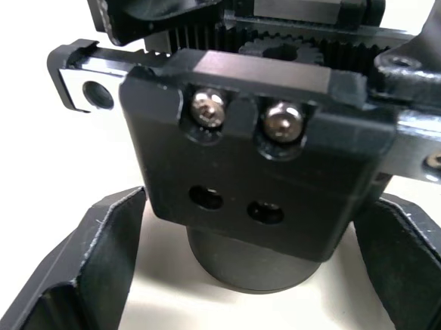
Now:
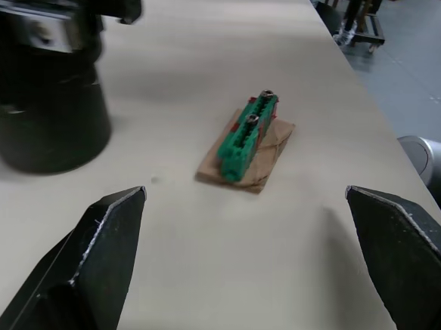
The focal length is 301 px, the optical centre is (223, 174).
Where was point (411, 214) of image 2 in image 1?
on the gripper
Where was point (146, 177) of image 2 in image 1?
hidden
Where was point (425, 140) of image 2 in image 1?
out of view
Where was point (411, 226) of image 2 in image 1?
on the gripper
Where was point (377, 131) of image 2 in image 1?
out of view
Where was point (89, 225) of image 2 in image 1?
on the gripper
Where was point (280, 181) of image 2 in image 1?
out of view
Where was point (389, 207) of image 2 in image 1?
on the gripper
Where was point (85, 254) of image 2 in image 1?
on the gripper
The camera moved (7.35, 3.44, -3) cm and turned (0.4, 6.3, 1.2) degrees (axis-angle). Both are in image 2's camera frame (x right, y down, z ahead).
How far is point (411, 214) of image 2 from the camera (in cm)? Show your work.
In image 1: it moves with the camera, so can't triangulate
Estimated depth ≈ 7.3 cm
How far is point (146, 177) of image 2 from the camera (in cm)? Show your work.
In image 1: hidden, so can't triangulate
Estimated depth ≈ 12.1 cm
